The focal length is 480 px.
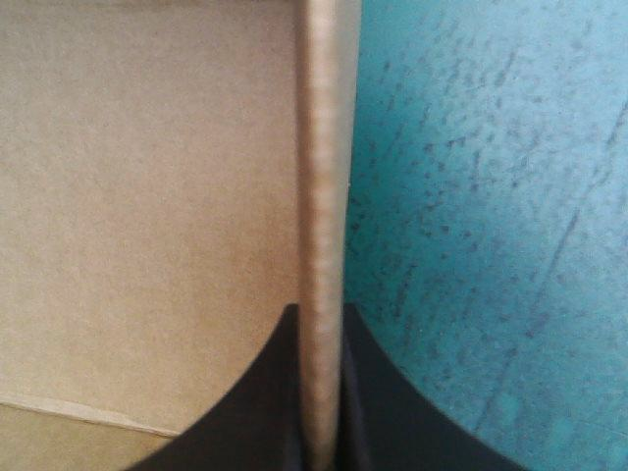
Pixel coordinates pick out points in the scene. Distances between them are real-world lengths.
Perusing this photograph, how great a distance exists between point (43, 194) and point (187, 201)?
5.6cm

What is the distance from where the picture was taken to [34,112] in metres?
0.17

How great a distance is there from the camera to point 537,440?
0.20m

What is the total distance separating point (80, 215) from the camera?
0.18 metres

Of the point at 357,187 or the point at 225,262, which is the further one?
the point at 357,187

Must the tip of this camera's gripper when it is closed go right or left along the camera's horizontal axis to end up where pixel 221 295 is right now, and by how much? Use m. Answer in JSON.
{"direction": "left", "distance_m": 0.036}

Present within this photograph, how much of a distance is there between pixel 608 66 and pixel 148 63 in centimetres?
17.3

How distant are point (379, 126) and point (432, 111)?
2.4cm

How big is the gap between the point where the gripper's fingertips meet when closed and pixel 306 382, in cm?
3.8

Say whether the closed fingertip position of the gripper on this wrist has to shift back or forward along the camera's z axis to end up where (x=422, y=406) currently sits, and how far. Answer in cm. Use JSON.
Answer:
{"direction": "back", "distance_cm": 4.6}

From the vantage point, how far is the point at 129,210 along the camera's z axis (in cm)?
17.8

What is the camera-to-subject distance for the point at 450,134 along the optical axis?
0.21 m

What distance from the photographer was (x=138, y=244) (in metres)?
0.18

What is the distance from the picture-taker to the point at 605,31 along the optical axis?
0.627 feet

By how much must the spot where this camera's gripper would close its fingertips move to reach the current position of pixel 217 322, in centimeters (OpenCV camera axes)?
(-3.8, 1.0, 6.4)

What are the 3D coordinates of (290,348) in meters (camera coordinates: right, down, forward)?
(-0.004, 0.027, 0.095)

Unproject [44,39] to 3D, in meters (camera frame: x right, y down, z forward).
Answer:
(-0.092, -0.060, 0.168)

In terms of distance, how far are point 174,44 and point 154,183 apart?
48 millimetres

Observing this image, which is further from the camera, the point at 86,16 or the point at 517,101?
the point at 517,101

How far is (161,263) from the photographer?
183 mm

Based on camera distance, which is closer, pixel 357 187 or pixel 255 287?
pixel 255 287

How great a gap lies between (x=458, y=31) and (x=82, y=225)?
0.17 m

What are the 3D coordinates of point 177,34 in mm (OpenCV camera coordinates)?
(-45, -59, 160)

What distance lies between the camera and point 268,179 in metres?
0.17

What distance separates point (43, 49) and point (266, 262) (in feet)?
0.35
